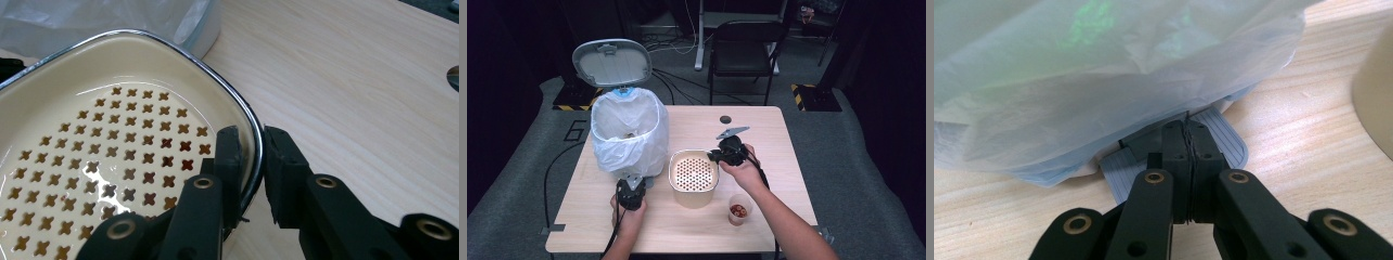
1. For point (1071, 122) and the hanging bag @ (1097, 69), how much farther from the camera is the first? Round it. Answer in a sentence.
The extra depth of point (1071, 122) over the hanging bag @ (1097, 69) is 3 centimetres.
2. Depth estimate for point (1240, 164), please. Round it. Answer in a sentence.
In this image, the depth of point (1240, 164) is roughly 9 centimetres.
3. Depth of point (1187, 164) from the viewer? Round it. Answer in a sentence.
The range from the camera to point (1187, 164) is 8 centimetres.
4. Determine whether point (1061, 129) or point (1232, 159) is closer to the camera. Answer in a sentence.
For point (1061, 129) versus point (1232, 159), closer to the camera is point (1061, 129).
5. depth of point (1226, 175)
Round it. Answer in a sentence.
Point (1226, 175) lies at roughly 7 centimetres from the camera.
